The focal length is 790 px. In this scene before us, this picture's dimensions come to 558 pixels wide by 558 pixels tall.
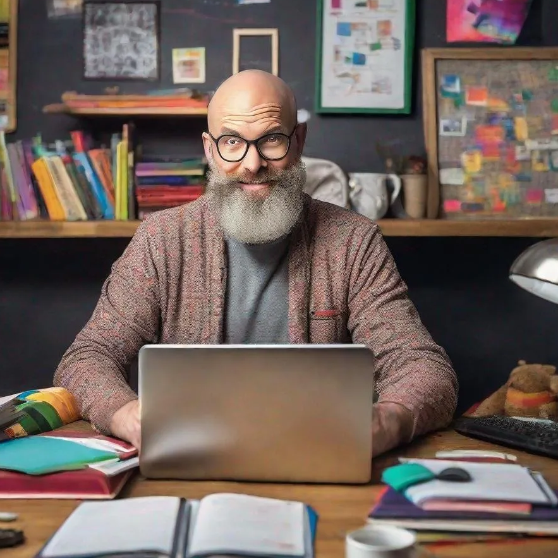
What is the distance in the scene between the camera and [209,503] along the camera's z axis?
102cm

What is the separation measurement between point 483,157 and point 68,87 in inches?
62.5

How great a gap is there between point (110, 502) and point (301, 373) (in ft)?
1.02

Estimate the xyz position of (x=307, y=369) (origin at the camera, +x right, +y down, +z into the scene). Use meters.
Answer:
(0.04, 0.13, 1.12)

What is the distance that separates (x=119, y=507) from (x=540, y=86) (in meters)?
2.47

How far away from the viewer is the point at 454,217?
2943mm

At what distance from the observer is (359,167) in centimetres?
302

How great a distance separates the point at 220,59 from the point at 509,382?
1583 mm

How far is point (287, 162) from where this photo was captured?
1.89m

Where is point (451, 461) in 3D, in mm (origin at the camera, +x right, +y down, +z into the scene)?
(258, 273, 1196)

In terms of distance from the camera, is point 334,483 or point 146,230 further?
point 146,230

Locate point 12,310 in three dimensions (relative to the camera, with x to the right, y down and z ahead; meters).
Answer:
(-1.04, 0.12, 3.08)

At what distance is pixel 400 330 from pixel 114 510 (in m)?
0.89

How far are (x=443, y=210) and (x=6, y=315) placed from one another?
173 cm

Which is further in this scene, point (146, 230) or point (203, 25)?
point (203, 25)

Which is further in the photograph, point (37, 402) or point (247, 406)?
point (37, 402)

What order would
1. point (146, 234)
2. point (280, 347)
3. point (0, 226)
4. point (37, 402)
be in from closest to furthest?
point (280, 347), point (37, 402), point (146, 234), point (0, 226)

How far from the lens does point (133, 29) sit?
297cm

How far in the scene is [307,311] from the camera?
1925mm

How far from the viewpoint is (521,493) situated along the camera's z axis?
1037 millimetres

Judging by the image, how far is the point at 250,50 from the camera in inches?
118

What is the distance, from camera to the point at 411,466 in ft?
3.62

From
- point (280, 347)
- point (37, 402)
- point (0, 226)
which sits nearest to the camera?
point (280, 347)
